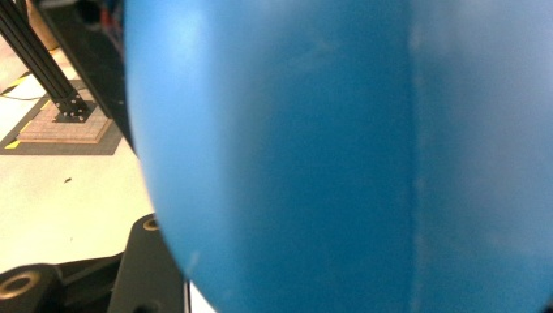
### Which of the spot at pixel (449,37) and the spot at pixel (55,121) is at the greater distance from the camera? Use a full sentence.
In this photo, of the spot at pixel (449,37) and the spot at pixel (55,121), the more distant one is the spot at pixel (55,121).

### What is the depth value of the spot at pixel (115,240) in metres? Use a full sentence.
The distance between the lens and the spot at pixel (115,240) is 1.02 m.

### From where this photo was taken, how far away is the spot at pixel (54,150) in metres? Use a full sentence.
The estimated depth of the spot at pixel (54,150) from the camera is 1.33 m.

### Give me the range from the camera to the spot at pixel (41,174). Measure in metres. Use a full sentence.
The spot at pixel (41,174) lies at roughly 1.24 m from the camera.

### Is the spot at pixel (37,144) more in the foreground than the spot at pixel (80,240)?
No

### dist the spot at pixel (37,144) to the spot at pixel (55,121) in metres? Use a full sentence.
Taking depth into account, the spot at pixel (37,144) and the spot at pixel (55,121) are 0.15 m apart.

